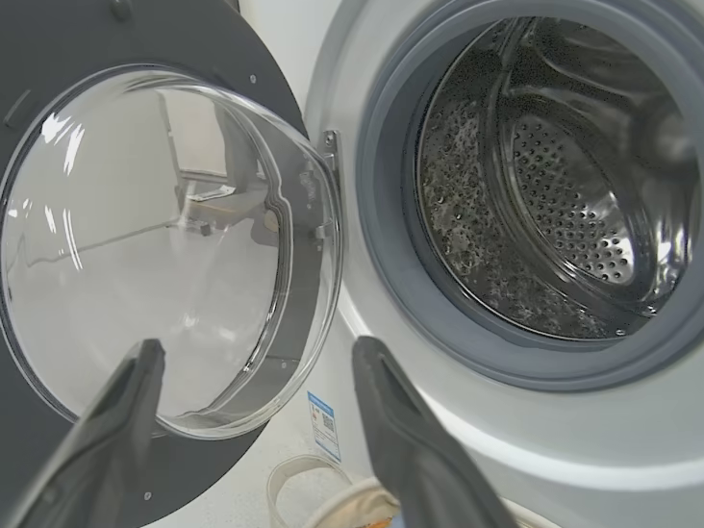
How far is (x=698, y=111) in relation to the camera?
31.3 cm

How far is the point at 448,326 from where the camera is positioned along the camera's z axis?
52.6 centimetres

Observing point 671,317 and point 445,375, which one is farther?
point 445,375

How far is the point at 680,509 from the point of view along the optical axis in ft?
1.209

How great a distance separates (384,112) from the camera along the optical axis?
0.478 metres

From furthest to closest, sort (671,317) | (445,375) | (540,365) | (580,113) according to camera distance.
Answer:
(580,113), (445,375), (540,365), (671,317)

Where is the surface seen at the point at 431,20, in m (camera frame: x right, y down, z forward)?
(0.064, -0.203, 0.418)

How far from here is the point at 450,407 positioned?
537 mm

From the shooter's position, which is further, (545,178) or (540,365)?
(545,178)

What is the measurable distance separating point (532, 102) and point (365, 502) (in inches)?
20.95

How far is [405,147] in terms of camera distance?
0.531m

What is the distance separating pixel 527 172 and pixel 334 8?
0.331m

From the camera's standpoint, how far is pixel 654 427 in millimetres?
389

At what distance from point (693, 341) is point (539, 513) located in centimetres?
21.5

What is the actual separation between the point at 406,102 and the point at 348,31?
0.297 ft

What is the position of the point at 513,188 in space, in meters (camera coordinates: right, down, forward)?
(0.199, -0.094, 0.650)

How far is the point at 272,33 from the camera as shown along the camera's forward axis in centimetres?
54.1

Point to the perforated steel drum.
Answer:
(560, 208)
